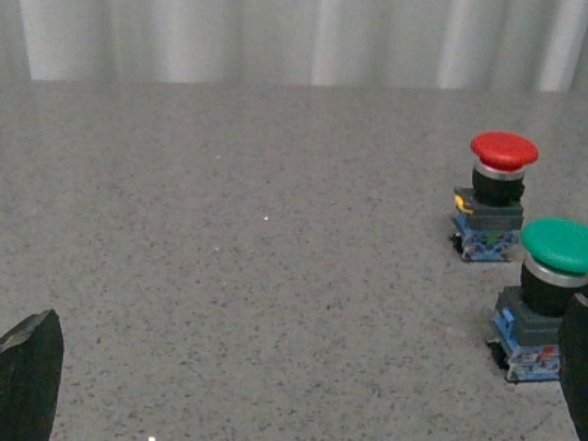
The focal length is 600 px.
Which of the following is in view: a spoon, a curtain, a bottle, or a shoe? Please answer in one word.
Curtain

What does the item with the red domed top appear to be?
A push-button switch

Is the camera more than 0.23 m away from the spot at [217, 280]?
yes

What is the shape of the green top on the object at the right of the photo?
The green top is round and gently domed, like a mushroom cap.

